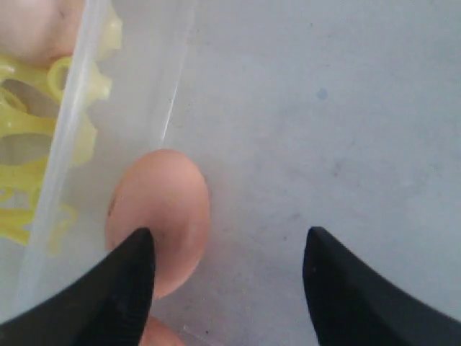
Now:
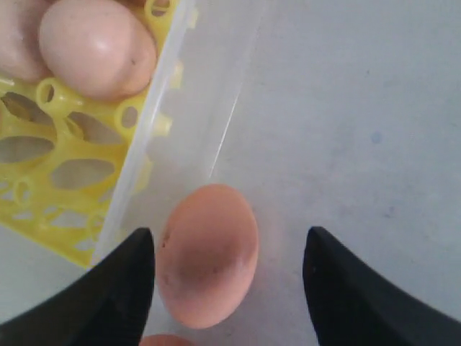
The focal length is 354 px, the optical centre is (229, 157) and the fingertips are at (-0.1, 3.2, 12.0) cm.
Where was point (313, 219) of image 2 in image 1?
[266, 183]
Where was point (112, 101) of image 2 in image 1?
[45, 65]
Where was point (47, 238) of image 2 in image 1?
out of view
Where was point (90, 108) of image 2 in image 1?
[25, 75]
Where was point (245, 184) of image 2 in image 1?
[197, 151]
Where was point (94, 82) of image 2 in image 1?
[20, 39]
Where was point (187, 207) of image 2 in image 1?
[133, 174]
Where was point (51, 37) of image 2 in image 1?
out of view
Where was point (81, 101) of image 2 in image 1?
[12, 67]
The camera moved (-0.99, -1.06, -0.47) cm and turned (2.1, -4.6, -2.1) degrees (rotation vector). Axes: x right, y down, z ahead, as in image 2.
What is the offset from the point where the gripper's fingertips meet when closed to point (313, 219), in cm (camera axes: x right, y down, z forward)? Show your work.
Match in image 1: (266, 183)
Lens distortion: small
With the camera's turn undone = (266, 183) rotated by (-2.1, 4.6, 2.1) degrees = (294, 198)
Parallax in y = 198 − 219 = -21 px
Pixels from centre = 198 − 157 = 41 px
Depth = (focal length × move down − pixels from centre × move ahead) / parallax = (354 × (-1.06) − 41 × (-0.47)) / (-21) = (-375.24 − (-19.27)) / (-21) = -355.97 / (-21) = 17.0 cm
Right of the camera = (x − centre x) × depth / focal length = (313 − 229) × 17.0 / 354 = 4.0 cm
Down from the camera = (y − centre y) × depth / focal length = (219 − 157) × 17.0 / 354 = 3.0 cm
Offset = (right, down, depth) − fingertips = (4.0, 3.0, 17.0) − (-0.1, 3.2, 12.0) = (4.1, -0.2, 5.0) cm
If I closed now, would that point be between the fingertips? no
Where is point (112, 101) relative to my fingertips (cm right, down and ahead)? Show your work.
Match in image 1: (45, 65)
Lens distortion: small
With the camera's turn undone = (45, 65) rotated by (-2.1, 4.6, 2.1) degrees = (84, 76)
Parallax in x = 84 − 112 = -28 px
Pixels from centre = 84 − 229 = -145 px
Depth = (focal length × move right − pixels from centre × move ahead) / parallax = (354 × (-0.99) − (-145) × (-0.47)) / (-28) = (-350.46 − 68.15) / (-28) = -418.61 / (-28) = 15.0 cm
Right of the camera = (x − centre x) × depth / focal length = (112 − 229) × 15.0 / 354 = -5.0 cm
Down from the camera = (y − centre y) × depth / focal length = (101 − 157) × 15.0 / 354 = -2.4 cm
Offset = (right, down, depth) − fingertips = (-5.0, -2.4, 15.0) − (-0.1, 3.2, 12.0) = (-4.9, -5.6, 3.0) cm
If I closed now, would that point be between the fingertips? no
